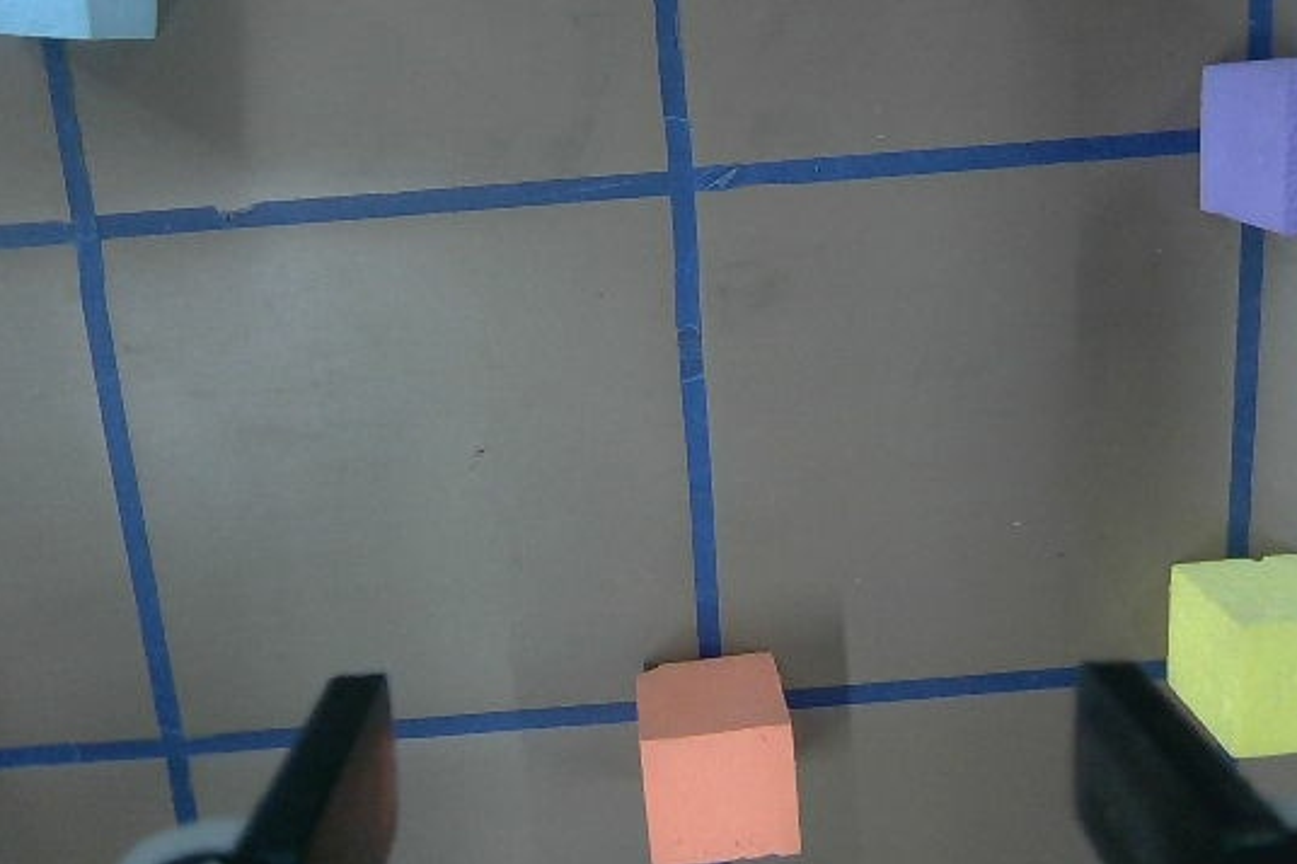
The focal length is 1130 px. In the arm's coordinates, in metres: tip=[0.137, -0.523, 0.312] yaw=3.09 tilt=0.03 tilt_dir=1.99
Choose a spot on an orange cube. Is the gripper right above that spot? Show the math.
Orange cube: pixel (717, 741)
Going straight down, the gripper lands at: (662, 321)
Error right in the picture ≈ 0.017 m
Error up in the picture ≈ -0.160 m
Picture right, in the arm's axes = (cos(yaw), sin(yaw)) = (cos(3.09), sin(3.09)) = (-0.999, 0.052)
Picture up, in the arm's axes = (-sin(yaw), cos(yaw)) = (-0.052, -0.999)
Move = error right × picture right + error up × picture up = 0.017 × (-0.999, 0.052) + (-0.160) × (-0.052, -0.999) = (-0.009, 0.161) m
New position = tip + move = (0.137, -0.523) + (-0.009, 0.161) = (0.128, -0.362) m
Distance to move = √((-0.009)² + 0.161²) = 0.161 m
Lined up (within 0.02 m)? 0.161 ≥ 0.02, so no
